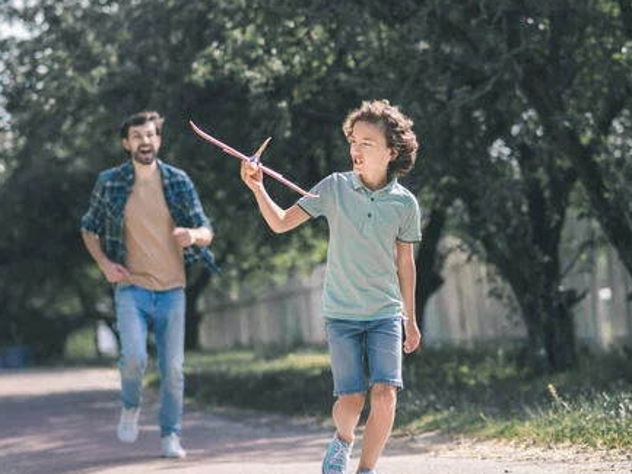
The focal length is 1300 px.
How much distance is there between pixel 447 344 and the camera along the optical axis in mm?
19248

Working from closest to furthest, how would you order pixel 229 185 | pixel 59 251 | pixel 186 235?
pixel 186 235 < pixel 229 185 < pixel 59 251

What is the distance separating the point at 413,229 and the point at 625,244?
6492 millimetres

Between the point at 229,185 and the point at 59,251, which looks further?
the point at 59,251

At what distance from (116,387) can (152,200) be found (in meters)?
11.1

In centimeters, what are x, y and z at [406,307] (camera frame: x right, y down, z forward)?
(42, 32, 600)

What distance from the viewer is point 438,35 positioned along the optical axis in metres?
11.8

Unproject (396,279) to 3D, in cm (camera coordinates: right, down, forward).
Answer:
(37, 20, 601)

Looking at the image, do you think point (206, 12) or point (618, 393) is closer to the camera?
point (618, 393)

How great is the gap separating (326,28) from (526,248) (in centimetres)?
327

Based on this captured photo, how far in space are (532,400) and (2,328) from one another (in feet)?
104

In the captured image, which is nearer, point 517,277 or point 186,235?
point 186,235

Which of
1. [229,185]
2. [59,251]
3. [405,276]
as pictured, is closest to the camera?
[405,276]

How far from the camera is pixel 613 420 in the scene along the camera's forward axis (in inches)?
311

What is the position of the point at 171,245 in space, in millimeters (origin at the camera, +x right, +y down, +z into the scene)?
(-937, 57, 8463)

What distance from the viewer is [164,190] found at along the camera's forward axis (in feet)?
28.1

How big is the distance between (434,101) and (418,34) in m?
0.79

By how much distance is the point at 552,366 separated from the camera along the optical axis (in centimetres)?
1374

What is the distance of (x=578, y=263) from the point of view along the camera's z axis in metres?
16.2

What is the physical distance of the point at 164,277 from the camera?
837 cm

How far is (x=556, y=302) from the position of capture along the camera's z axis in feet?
45.1

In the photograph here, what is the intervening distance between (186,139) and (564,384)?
543 centimetres

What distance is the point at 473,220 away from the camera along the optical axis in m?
13.2
